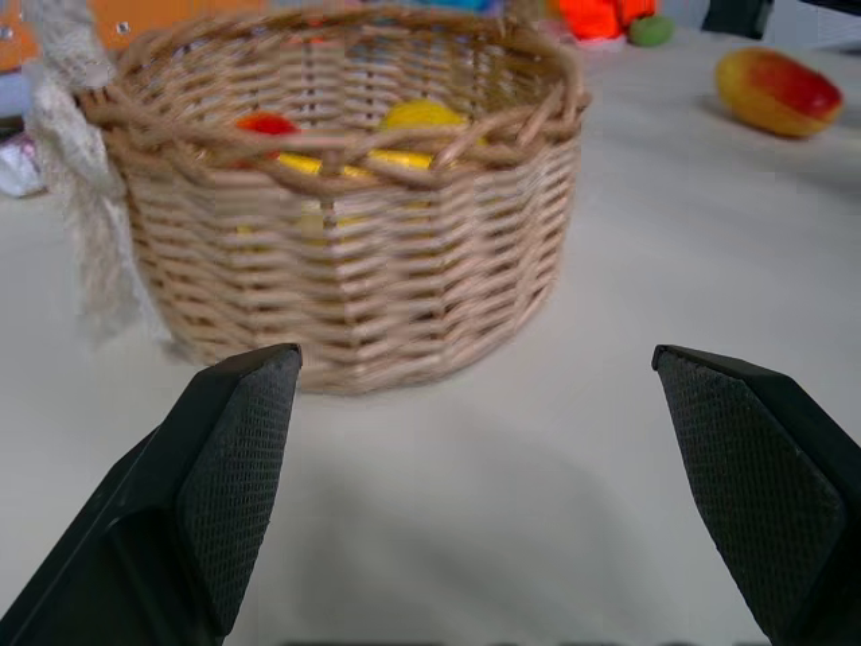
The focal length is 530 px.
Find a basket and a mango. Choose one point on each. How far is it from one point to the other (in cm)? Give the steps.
Basket: at (350, 269), depth ≈ 16.7 cm
Mango: at (780, 90), depth ≈ 40.0 cm
Difference in the image plane ≈ 33.7 cm
Depth difference = 40.0 - 16.7 = 23.3 cm
Straight-line distance = √(difference in the image plane² + depth difference²) = √(33.7² + 23.3²) = 41.0 cm
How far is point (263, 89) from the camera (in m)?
0.289
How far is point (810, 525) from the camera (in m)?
0.061
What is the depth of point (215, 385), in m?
0.076
